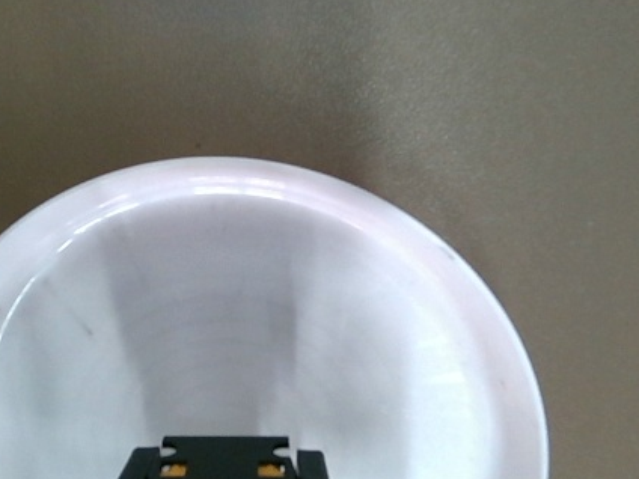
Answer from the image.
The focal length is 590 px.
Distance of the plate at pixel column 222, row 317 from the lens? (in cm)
Roughly 17.0cm

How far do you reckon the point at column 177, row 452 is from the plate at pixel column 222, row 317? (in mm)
Roughly 42mm

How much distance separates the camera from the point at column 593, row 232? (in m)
Roughly 0.176m

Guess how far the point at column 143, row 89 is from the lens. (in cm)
Roughly 16.4cm

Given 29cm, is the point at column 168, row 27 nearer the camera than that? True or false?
True

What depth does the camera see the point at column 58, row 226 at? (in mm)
Roughly 157mm

